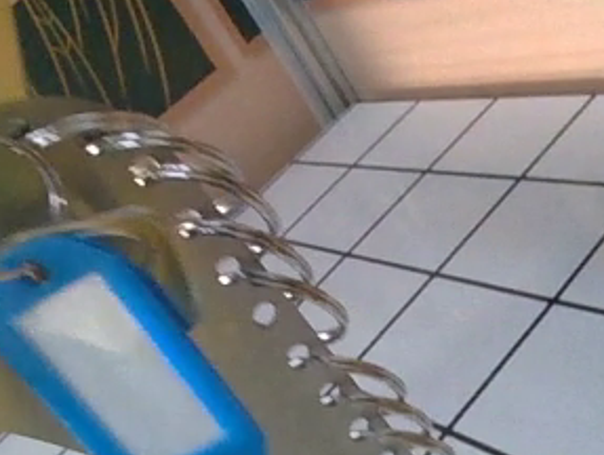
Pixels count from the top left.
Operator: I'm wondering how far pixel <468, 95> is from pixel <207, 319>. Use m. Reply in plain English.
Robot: The straight-line distance between pixel <207, 319> and pixel <468, 95> is 0.683 metres.
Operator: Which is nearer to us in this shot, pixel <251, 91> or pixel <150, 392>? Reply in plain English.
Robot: Comparing how far pixel <251, 91> and pixel <150, 392> are from the camera, the nearer is pixel <150, 392>.
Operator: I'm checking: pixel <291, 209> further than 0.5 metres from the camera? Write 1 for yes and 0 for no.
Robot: 1
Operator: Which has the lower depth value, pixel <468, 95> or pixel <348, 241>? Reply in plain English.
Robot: Checking pixel <468, 95> against pixel <348, 241>, the one with less depth is pixel <348, 241>.
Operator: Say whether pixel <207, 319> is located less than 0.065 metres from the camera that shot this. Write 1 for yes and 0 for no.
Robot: 0
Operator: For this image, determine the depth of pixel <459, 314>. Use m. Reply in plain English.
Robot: From where the picture was taken, pixel <459, 314> is about 0.512 metres away.
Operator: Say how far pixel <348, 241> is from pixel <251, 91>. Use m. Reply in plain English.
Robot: Pixel <251, 91> lies at a distance from pixel <348, 241> of about 0.286 metres.
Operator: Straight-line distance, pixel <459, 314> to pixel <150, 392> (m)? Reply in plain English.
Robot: The direct distance between pixel <459, 314> and pixel <150, 392> works out to 0.426 metres.
